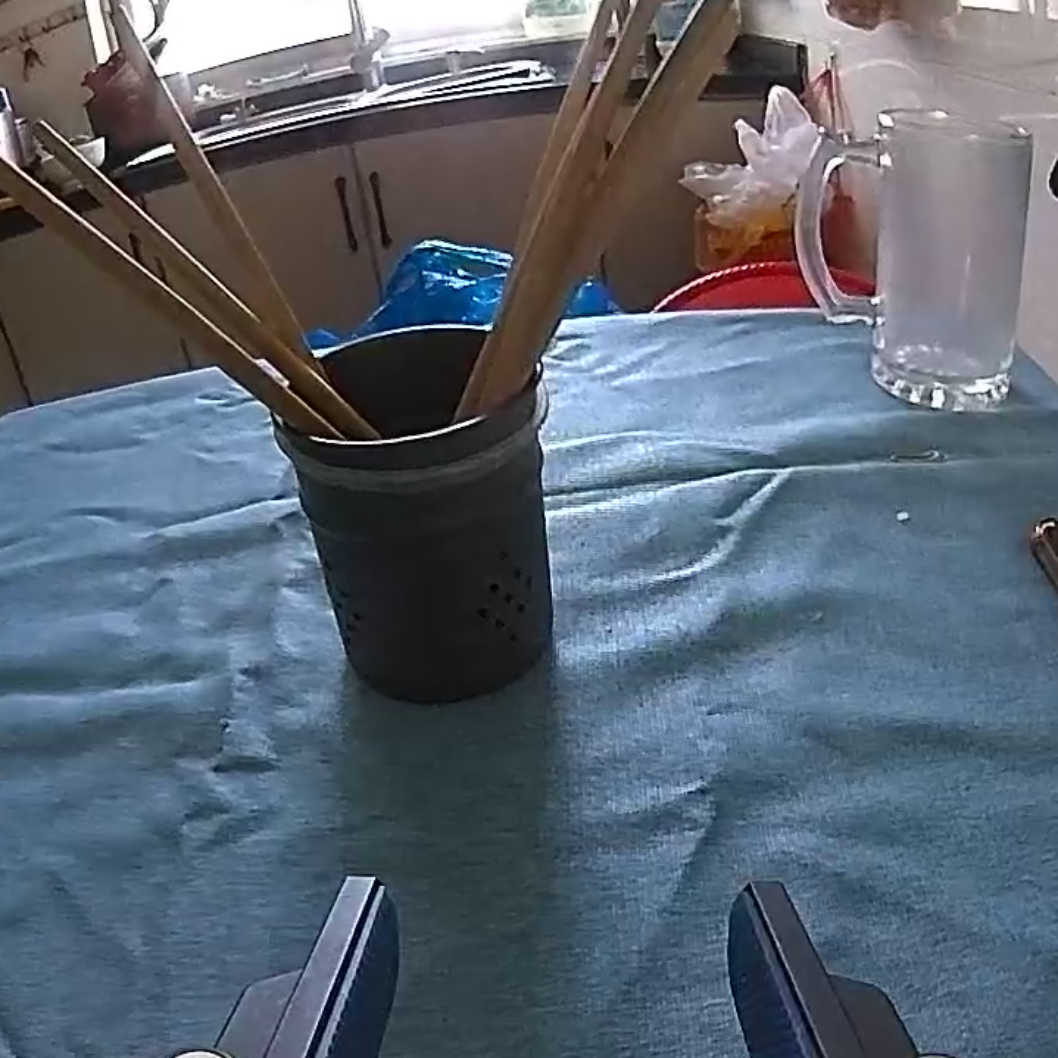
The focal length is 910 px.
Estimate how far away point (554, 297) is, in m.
0.226
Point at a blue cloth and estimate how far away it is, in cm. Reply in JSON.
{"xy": [72, 776], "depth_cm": 28.5}
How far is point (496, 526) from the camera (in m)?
0.262
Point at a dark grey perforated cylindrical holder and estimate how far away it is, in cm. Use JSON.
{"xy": [424, 523], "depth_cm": 25.0}
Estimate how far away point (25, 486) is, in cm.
46.7
